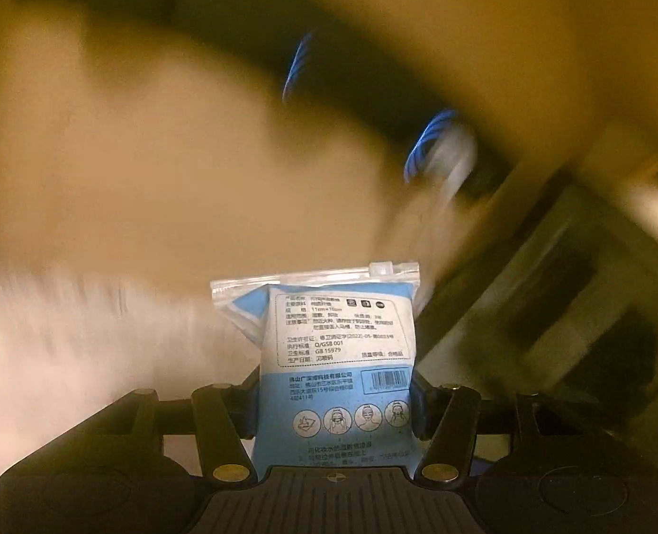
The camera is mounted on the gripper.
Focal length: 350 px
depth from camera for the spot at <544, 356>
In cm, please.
Roughly 30.4cm.

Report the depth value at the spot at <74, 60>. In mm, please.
The spot at <74, 60> sits about 156mm away.

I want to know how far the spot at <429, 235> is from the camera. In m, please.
0.409m.

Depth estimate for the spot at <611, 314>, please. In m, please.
The spot at <611, 314> sits about 0.261m away.

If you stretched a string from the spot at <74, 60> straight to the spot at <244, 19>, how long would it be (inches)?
About 4.5in apart.

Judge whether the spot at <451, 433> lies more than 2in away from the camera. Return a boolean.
True

